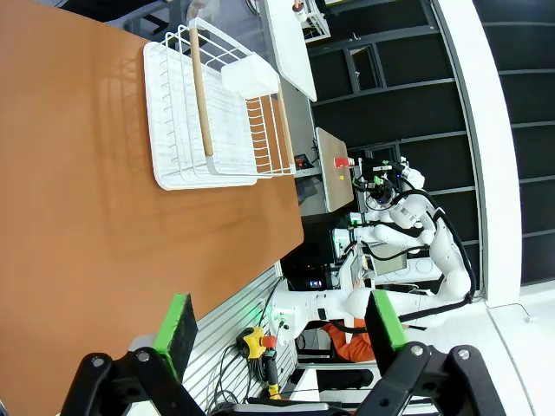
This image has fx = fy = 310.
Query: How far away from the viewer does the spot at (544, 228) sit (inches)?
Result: 136 inches
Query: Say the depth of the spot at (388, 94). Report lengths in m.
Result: 4.51 meters
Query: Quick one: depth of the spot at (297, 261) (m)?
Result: 2.28 meters
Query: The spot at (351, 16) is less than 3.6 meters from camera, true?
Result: Nope
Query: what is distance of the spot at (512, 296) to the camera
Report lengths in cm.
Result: 362 centimeters
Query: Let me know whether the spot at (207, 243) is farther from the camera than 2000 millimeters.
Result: Nope
